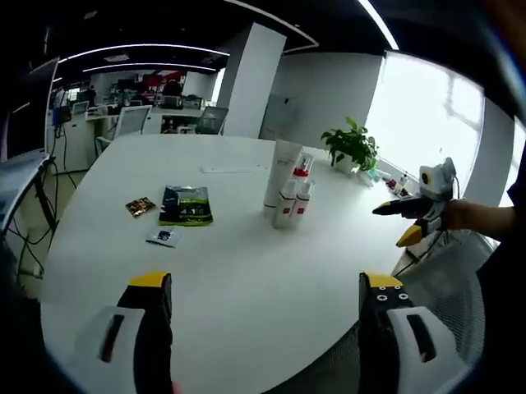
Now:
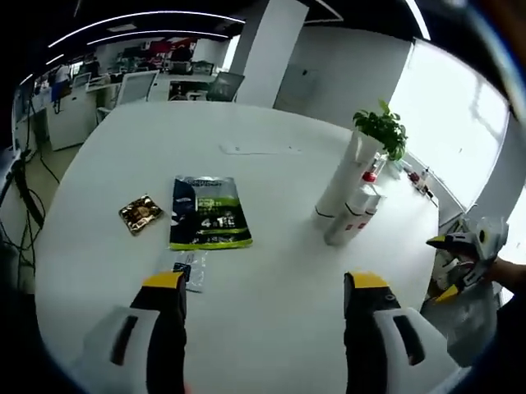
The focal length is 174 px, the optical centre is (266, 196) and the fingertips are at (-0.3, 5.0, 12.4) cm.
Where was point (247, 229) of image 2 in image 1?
[211, 215]
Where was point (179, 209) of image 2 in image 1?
[167, 204]
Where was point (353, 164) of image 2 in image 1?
[280, 163]
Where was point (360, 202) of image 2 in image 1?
[290, 189]
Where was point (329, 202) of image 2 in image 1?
[270, 196]
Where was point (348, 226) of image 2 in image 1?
[284, 209]
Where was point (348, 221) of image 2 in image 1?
[283, 205]
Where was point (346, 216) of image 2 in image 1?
[280, 201]
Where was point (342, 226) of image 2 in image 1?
[280, 211]
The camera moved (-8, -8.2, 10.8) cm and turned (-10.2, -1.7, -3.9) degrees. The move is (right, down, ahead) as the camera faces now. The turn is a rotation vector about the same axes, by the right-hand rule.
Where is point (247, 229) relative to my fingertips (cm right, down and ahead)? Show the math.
In image 1: (211, 215)
Lens distortion: small
With the camera's turn undone = (211, 215) rotated by (10.2, 1.7, 3.9) degrees = (217, 180)
Disparity in y = 180 − 229 = -49 px
Pixels from centre = 180 − 196 = -16 px
Depth = (focal length × move down − pixels from centre × move ahead) / disparity = (174 × (-8.2) − (-16) × 10.8) / (-49) = (-1426.8 − (-172.8)) / (-49) = -1254 / (-49) = 25.6 cm
Right of the camera = (x − centre x) × depth / focal length = (247 − 266) × 25.6 / 174 = -2.8 cm
Down from the camera = (y − centre y) × depth / focal length = (229 − 196) × 25.6 / 174 = 4.9 cm
From the fingertips = (right, down, depth) − fingertips = (-2.8, 4.9, 25.6) − (-0.3, 5.0, 12.4) = (-2.5, -0.1, 13.2) cm
Between the fingers? no
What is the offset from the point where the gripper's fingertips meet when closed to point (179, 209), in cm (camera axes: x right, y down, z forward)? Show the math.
In image 1: (167, 204)
Lens distortion: large, but it mostly cancels out here
With the camera's turn undone = (167, 204) rotated by (10.2, 1.7, 3.9) degrees = (173, 166)
Disparity in y = 166 − 209 = -43 px
Pixels from centre = 166 − 196 = -30 px
Depth = (focal length × move down − pixels from centre × move ahead) / disparity = (174 × (-8.2) − (-30) × 10.8) / (-43) = (-1426.8 − (-324)) / (-43) = -1102.8 / (-43) = 25.6 cm
Right of the camera ≈ -14.0 cm
Down from the camera ≈ 2.1 cm
From the fingertips = (right, down, depth) − fingertips = (-14.0, 2.1, 25.6) − (-0.3, 5.0, 12.4) = (-13.7, -2.9, 13.2) cm
Between the fingers? no
